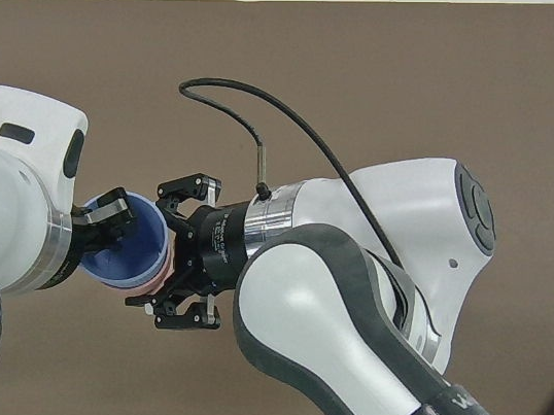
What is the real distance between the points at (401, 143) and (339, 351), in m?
0.554
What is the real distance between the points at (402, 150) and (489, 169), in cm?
11.1
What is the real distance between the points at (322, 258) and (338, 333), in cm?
4.5
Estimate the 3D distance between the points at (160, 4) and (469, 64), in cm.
39.7
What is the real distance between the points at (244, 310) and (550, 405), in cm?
56.5
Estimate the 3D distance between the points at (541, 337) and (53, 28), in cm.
71.4
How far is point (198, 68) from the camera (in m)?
0.889
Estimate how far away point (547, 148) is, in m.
0.882
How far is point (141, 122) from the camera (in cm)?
88.5
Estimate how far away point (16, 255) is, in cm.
39.0
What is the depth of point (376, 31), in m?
0.892
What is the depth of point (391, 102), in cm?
88.6
